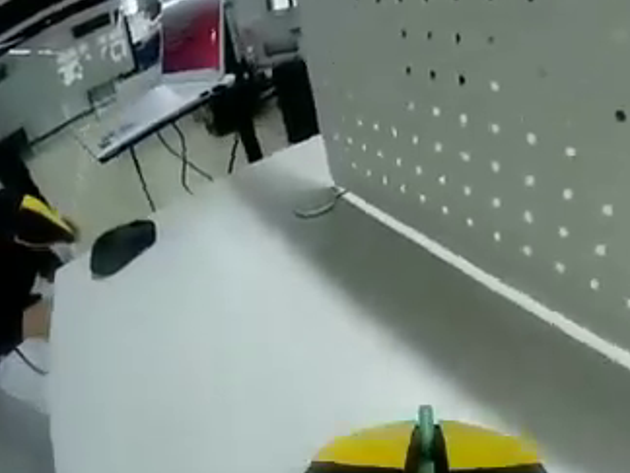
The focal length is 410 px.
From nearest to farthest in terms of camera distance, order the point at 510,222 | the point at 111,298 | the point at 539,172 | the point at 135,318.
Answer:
the point at 539,172, the point at 510,222, the point at 135,318, the point at 111,298

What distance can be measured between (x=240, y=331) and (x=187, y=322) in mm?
61

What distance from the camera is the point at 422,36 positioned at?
0.23 m

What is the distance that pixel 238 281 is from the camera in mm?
382

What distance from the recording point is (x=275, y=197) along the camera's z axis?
1.652 ft

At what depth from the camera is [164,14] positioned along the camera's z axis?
0.80m

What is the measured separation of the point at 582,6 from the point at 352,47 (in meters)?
0.20

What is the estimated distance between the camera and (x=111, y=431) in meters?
0.27

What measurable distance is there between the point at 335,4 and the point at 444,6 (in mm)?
128

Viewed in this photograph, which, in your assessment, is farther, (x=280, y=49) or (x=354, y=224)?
(x=280, y=49)

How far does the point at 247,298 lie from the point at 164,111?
413mm

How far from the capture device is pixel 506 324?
254 mm

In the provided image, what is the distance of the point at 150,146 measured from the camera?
3706mm

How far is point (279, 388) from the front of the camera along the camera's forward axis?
0.27 m

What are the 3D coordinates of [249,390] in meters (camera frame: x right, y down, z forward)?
(-0.050, 0.106, 0.273)

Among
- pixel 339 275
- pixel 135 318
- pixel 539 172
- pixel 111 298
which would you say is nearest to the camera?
pixel 539 172

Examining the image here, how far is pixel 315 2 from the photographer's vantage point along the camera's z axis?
32.8 centimetres

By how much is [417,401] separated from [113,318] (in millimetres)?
313

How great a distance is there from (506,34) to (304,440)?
0.26m

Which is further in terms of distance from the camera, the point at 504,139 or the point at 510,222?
the point at 510,222

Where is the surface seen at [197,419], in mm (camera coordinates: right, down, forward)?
(-89, 125, 262)

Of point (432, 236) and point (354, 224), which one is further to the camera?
point (354, 224)

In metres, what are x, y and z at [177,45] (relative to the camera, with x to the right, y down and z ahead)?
(-0.306, -0.383, 0.762)
